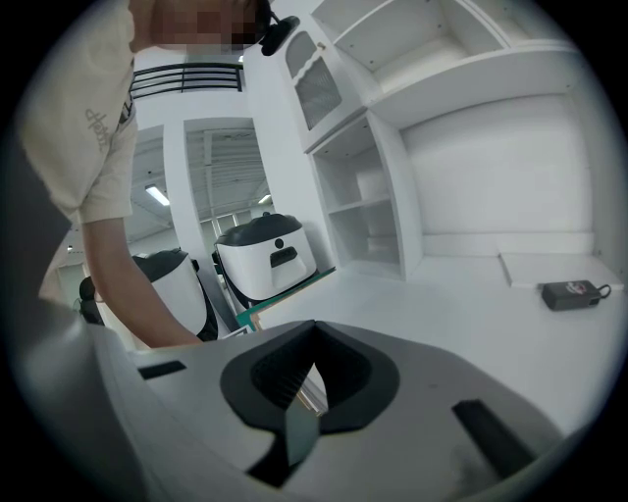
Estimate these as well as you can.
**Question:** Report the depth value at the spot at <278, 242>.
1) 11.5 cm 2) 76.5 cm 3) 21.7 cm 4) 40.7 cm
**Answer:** 2

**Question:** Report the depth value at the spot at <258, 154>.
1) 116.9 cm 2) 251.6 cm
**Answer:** 2

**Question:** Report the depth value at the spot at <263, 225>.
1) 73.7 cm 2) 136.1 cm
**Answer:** 1

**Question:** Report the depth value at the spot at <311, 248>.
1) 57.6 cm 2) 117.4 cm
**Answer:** 2

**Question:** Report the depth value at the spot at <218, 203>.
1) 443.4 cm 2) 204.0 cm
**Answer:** 1

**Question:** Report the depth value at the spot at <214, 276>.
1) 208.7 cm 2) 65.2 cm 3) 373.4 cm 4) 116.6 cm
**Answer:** 4

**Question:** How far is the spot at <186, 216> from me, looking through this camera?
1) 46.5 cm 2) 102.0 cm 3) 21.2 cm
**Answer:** 2

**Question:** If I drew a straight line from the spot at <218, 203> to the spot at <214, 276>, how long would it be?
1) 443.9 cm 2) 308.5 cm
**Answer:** 1

